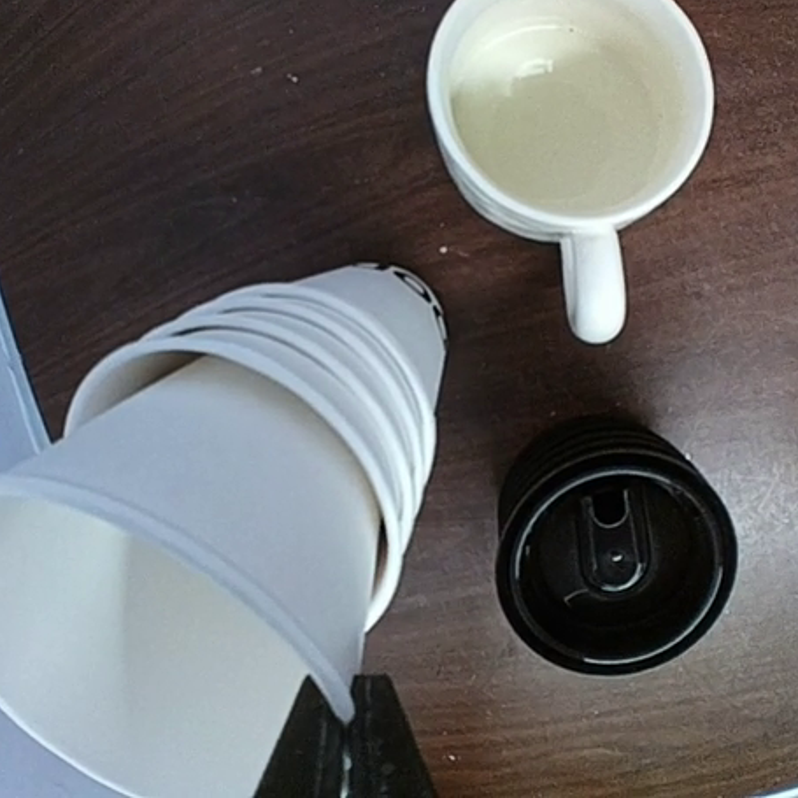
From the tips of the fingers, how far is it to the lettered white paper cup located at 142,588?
It measures 7.1 cm.

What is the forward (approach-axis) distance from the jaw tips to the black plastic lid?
Roughly 9.8 cm.

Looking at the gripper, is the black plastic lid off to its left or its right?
The answer is right.

